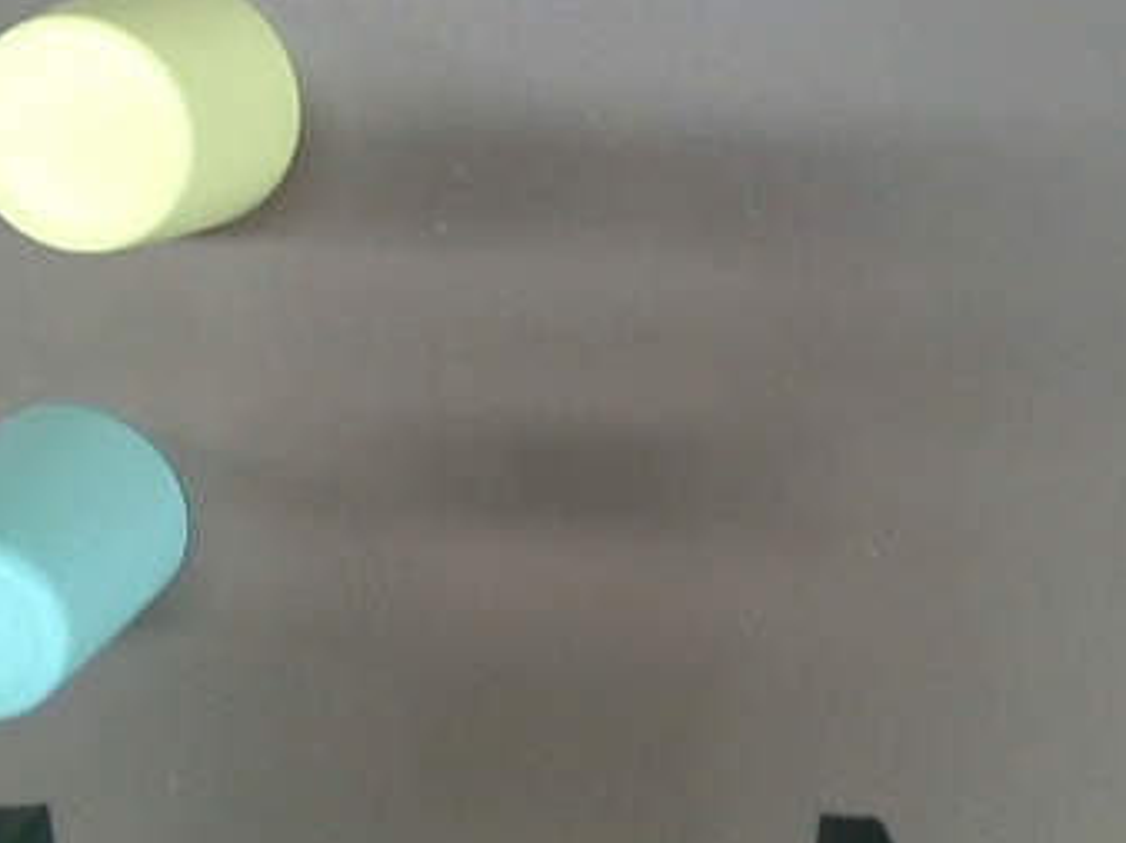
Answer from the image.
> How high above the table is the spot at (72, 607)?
approx. 7.4 centimeters
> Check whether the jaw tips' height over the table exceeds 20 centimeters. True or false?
true
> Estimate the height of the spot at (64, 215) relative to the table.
approx. 8.1 centimeters
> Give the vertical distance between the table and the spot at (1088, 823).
approx. 0.0 centimeters
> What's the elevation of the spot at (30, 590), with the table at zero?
approx. 8.3 centimeters
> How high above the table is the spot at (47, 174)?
approx. 8.2 centimeters
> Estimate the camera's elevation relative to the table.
approx. 38.5 centimeters
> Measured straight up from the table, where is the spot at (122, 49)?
approx. 8.1 centimeters
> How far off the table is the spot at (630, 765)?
approx. 0.0 centimeters
